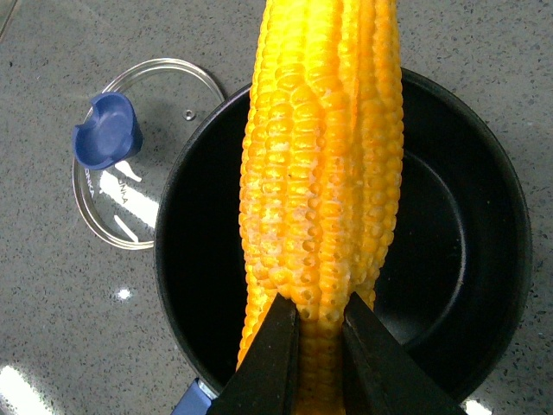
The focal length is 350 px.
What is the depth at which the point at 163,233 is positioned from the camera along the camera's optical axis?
179 mm

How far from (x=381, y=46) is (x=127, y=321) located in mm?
276

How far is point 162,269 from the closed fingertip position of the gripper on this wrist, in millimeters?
101

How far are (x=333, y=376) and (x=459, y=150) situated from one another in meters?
0.126

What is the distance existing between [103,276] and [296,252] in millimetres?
267

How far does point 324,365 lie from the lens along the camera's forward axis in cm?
8.4

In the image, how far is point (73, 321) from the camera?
0.304 meters

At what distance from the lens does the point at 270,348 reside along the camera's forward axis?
0.071m

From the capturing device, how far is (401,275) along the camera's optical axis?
0.208 meters

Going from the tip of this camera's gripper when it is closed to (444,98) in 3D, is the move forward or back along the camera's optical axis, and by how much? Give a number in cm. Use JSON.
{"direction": "forward", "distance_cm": 3.4}

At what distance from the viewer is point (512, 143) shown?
199mm

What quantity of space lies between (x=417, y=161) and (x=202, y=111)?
0.567 feet

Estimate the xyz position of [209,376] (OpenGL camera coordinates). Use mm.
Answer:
(-31, -76, -157)

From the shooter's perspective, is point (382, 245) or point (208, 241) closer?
point (382, 245)

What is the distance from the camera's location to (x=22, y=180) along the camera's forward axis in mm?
360

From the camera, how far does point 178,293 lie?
0.179m

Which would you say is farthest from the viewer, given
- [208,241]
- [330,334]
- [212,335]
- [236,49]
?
[236,49]

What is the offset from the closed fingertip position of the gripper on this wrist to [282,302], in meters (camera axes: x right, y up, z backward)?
(-0.007, -0.001, 0.013)

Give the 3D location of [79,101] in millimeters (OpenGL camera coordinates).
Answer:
(-198, 111, -343)

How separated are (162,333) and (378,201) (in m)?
0.232

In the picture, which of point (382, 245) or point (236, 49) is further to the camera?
point (236, 49)

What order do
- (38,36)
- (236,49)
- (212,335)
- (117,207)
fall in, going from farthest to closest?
(38,36) > (117,207) > (236,49) > (212,335)

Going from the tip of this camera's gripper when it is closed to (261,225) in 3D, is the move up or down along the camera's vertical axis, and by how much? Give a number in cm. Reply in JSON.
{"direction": "up", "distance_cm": 1.9}

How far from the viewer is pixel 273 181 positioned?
0.091m

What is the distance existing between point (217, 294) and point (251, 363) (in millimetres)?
141

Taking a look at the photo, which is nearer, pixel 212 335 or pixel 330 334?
pixel 330 334

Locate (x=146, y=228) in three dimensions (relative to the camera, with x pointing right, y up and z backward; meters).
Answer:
(-0.109, -0.014, -0.287)
